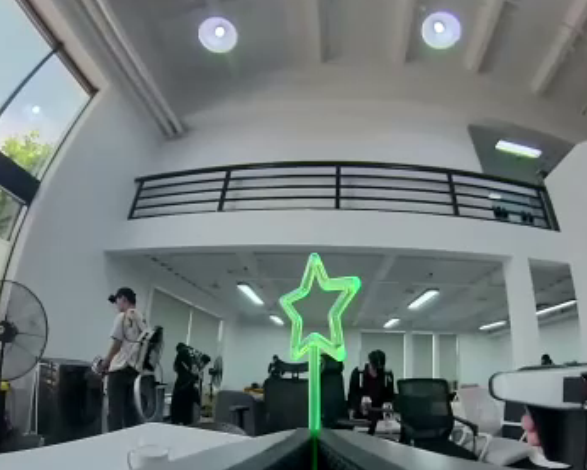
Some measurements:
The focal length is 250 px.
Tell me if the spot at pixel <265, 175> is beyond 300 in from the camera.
no
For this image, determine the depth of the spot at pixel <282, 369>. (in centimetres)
208.1
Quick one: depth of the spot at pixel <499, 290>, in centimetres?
406.1
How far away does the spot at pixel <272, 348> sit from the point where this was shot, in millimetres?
6654
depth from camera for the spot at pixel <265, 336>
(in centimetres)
680.5
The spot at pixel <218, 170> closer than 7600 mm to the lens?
yes
